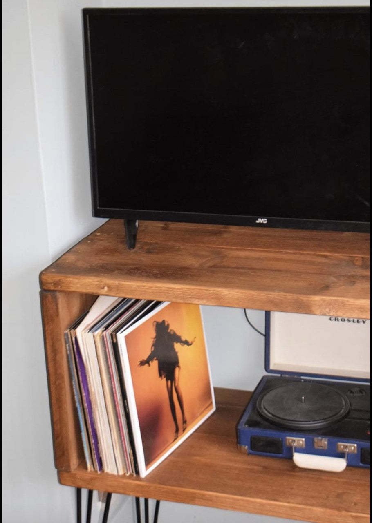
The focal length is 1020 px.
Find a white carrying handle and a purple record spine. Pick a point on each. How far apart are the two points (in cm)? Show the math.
White carrying handle: pixel (319, 462), depth ≈ 223.1 cm
Purple record spine: pixel (88, 404), depth ≈ 222.6 cm
Difference across the image ≈ 52.0 cm
Depth difference = 223.1 - 222.6 = 0.5 cm
Total distance = √(difference across the image² + depth difference²) = √(52.0² + 0.5²) = 52.0 cm
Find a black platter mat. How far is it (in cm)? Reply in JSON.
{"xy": [303, 405], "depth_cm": 233.9}
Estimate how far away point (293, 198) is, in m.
2.146
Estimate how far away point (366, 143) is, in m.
2.071
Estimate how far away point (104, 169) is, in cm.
223.0
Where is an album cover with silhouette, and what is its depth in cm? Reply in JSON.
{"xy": [165, 380], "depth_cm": 229.0}
